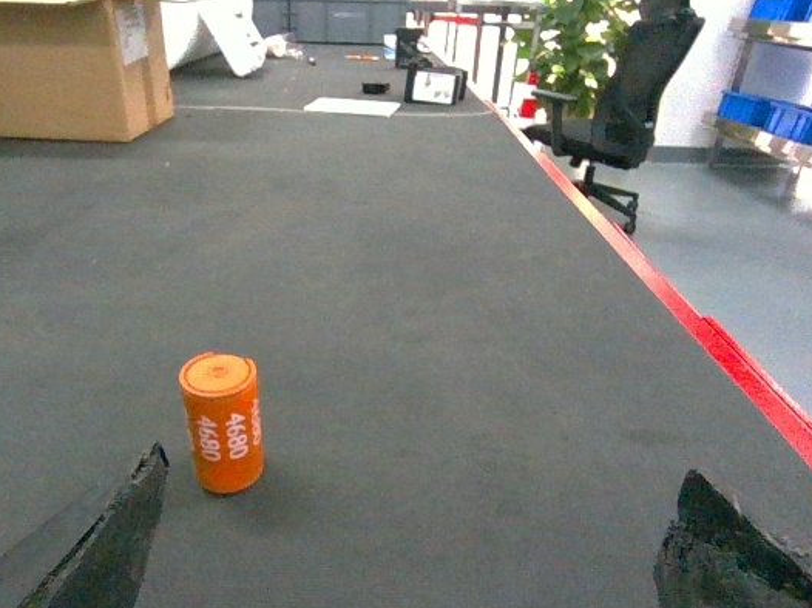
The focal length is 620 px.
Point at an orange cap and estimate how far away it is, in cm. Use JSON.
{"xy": [221, 423], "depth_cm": 36.6}
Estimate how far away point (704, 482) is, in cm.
9.2
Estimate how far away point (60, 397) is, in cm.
48.1
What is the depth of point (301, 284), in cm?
66.9
